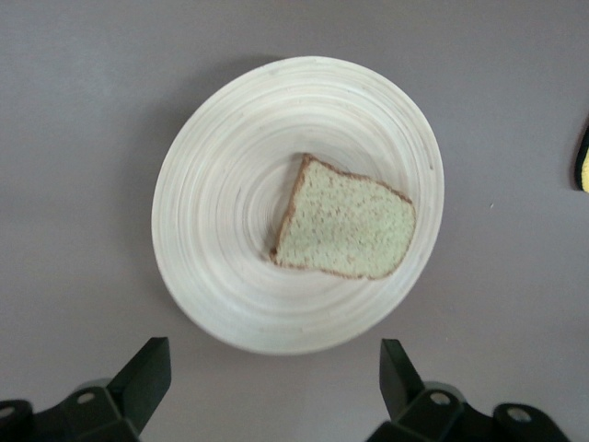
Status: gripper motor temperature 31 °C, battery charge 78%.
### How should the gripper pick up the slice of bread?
Grip it gently by its edges, because bread is soft and squashes or tears easily.

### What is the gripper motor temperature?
The gripper motor temperature is 31 °C.

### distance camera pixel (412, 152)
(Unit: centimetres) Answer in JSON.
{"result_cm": 37.6}

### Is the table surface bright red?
No, the table surface is grey.

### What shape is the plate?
The plate is round.

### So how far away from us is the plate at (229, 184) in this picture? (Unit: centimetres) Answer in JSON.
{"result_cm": 34.4}

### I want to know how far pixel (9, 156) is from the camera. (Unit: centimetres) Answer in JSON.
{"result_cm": 29.5}

